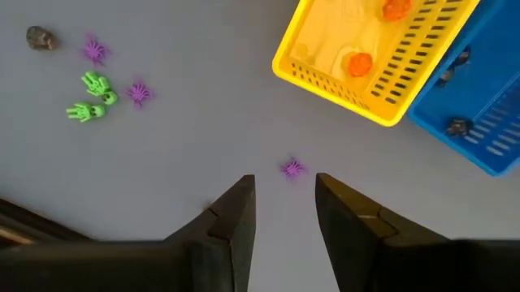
Question: Tell me where the tiny purple spider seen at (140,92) is, measured from the fingertips: x, y, z in centimeters, camera axes x right, y down, z forward.
Answer: (-12.7, -7.2, 15.1)

